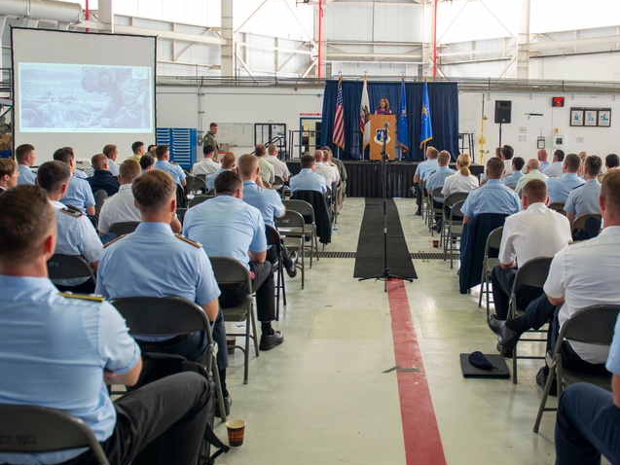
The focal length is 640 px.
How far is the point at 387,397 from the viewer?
3.77m

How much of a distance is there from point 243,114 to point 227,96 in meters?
0.68

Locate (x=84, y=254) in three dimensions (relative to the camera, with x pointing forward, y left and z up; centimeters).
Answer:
(429, 143, -13)

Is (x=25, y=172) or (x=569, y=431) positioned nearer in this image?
(x=569, y=431)

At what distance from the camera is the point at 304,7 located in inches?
1054

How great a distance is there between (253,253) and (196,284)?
1.39m

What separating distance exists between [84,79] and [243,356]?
10344 millimetres

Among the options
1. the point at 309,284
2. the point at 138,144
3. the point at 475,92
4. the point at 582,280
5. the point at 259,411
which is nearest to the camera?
the point at 582,280

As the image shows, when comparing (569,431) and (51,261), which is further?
(51,261)

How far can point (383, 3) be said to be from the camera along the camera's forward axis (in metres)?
26.2

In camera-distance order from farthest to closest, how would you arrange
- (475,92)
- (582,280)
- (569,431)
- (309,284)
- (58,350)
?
(475,92) → (309,284) → (582,280) → (569,431) → (58,350)

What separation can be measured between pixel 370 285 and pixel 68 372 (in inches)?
189

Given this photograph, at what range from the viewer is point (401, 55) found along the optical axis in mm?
26178

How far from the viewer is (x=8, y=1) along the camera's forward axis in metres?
18.2

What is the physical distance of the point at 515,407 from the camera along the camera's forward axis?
11.8ft

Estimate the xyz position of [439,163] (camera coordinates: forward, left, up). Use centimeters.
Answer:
(938, -193, 102)

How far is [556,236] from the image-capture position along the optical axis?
411 centimetres

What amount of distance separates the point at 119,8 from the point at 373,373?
21.3 metres

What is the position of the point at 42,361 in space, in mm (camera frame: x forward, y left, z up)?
(1855, 721, -348)

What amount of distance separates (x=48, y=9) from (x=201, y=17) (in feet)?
23.1

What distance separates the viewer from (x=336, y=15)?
26.5 m

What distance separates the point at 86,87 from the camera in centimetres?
1325

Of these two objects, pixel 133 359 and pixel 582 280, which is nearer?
pixel 133 359
